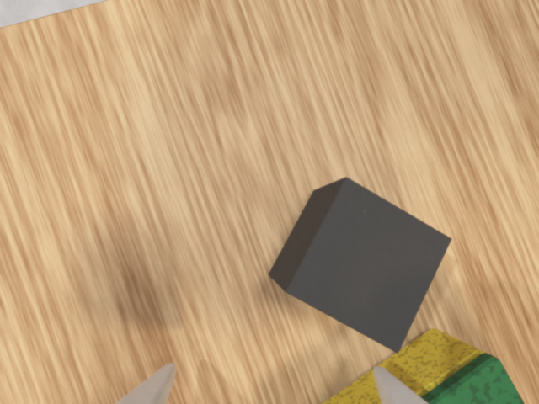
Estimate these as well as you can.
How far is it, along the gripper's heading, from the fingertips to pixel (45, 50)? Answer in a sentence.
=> Pixel (45, 50) is 49mm ahead.
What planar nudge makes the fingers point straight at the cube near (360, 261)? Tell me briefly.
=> Just 28mm right and 43mm up.
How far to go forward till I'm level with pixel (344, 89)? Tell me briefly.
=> 64mm along the approach axis.
